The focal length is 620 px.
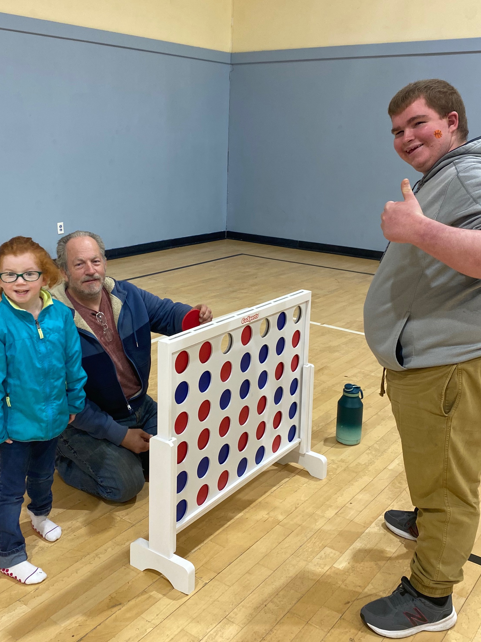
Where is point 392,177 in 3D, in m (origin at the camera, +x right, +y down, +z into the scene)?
(1.64, -1.55, 6.72)

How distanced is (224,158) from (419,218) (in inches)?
272

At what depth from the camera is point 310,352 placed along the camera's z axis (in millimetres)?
3894

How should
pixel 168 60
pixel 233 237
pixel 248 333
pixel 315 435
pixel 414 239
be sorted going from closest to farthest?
pixel 414 239 → pixel 248 333 → pixel 315 435 → pixel 168 60 → pixel 233 237

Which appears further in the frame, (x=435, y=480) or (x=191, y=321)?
(x=191, y=321)

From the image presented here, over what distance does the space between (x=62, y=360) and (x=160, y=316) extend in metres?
0.61

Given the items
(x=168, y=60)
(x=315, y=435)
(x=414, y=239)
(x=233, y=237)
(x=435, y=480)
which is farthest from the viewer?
(x=233, y=237)

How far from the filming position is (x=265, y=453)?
232cm

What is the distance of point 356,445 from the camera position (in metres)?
2.78

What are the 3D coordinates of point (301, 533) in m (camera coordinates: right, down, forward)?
(0.20, 0.70, 2.13)

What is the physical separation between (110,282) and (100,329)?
0.17 m

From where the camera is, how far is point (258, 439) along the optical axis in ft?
7.42

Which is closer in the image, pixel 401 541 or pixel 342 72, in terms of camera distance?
pixel 401 541

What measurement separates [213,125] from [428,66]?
8.59ft

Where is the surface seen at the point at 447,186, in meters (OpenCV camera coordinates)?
(0.46, -0.30, 1.40)

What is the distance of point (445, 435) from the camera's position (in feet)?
5.01

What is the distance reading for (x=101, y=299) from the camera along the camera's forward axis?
220 centimetres

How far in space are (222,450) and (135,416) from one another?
481mm

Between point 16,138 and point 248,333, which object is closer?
point 248,333

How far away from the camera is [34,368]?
5.57 feet

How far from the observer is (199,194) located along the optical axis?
762 cm

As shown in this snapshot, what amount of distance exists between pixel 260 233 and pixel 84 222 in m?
2.49

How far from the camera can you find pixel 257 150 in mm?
7647
